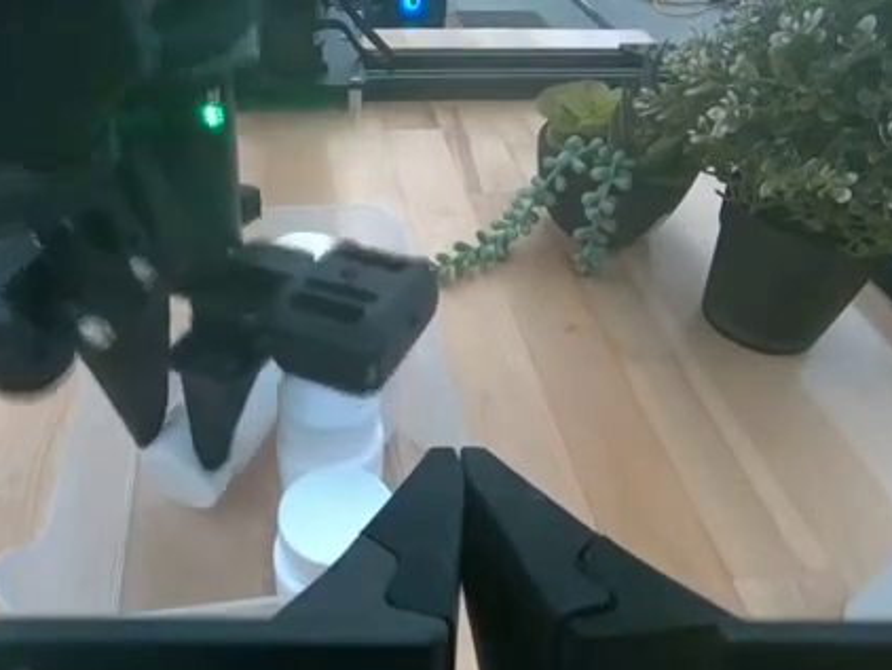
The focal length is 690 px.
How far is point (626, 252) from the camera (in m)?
0.448
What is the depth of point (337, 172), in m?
0.510
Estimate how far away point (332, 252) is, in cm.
20.7
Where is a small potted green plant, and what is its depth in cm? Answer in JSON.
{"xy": [614, 178], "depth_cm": 39.2}
